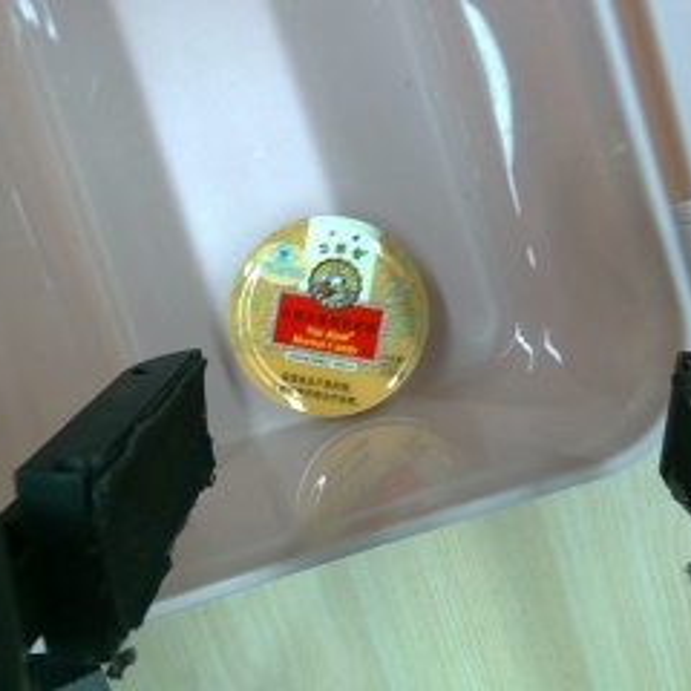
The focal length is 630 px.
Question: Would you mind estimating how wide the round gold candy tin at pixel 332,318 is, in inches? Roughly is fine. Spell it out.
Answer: three inches

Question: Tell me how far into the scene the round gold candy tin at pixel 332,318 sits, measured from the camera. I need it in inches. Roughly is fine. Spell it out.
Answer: nine inches

